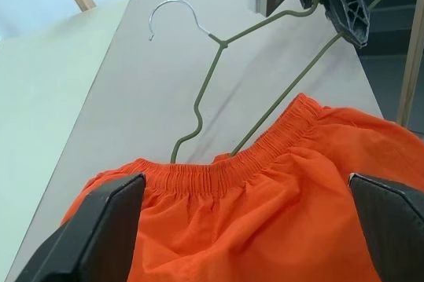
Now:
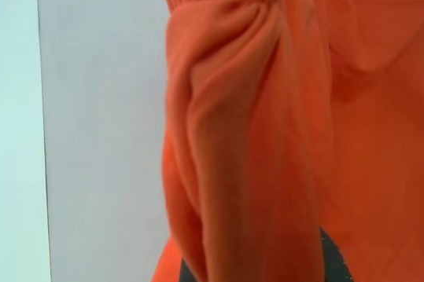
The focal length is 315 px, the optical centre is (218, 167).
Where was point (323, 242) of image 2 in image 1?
on the gripper
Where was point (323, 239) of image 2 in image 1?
on the gripper
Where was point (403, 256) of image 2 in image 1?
out of view
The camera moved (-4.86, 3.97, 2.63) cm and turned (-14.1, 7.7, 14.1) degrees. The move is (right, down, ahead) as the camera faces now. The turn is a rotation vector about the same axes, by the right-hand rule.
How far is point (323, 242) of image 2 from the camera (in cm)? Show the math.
In image 1: it moves with the camera, so can't triangulate
Depth ~ 7.3 cm
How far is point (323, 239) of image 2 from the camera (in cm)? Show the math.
In image 1: it moves with the camera, so can't triangulate
Depth ~ 7.4 cm
